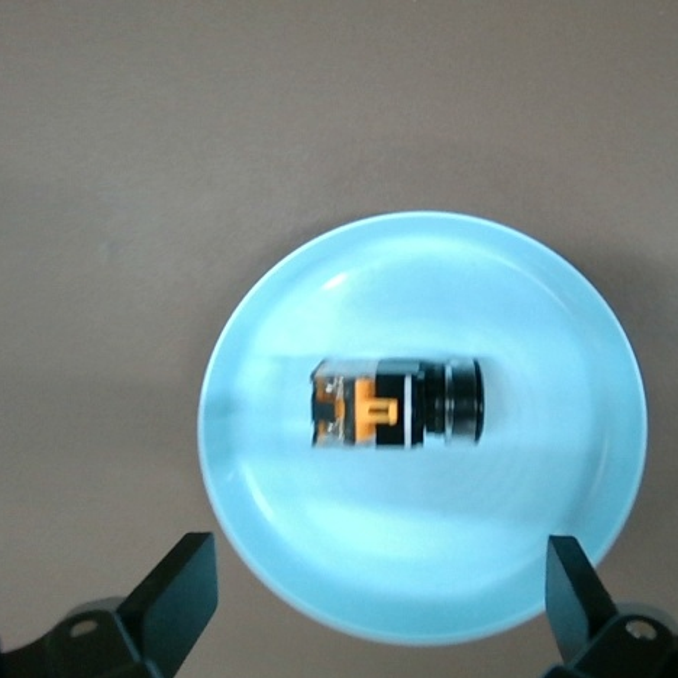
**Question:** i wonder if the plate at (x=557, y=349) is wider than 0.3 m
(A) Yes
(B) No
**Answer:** (B) No

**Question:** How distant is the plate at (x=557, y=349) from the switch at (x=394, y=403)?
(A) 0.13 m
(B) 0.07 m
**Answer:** (B) 0.07 m

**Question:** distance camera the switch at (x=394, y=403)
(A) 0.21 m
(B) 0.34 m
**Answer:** (A) 0.21 m

